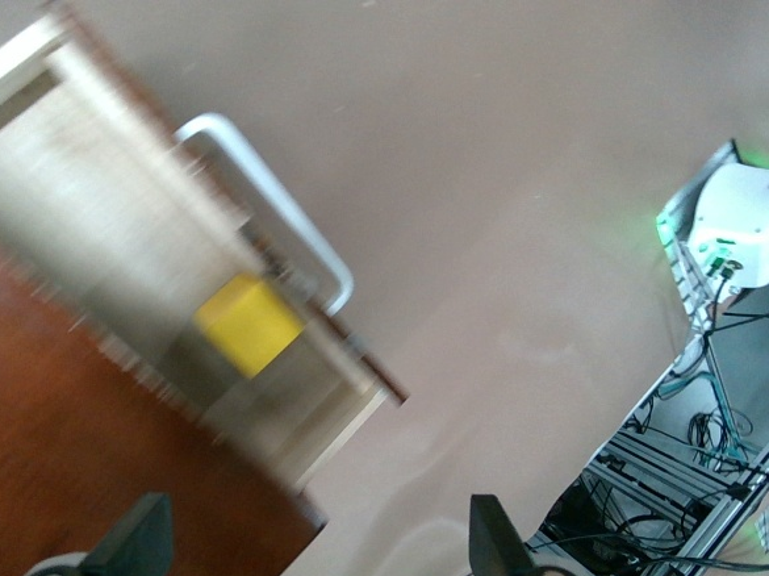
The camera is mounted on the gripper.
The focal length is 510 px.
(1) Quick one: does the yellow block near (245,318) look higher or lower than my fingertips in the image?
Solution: higher
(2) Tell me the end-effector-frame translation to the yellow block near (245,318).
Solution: 0.064 metres to the left, 0.047 metres up and 0.194 metres forward
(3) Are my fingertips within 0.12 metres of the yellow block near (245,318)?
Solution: no
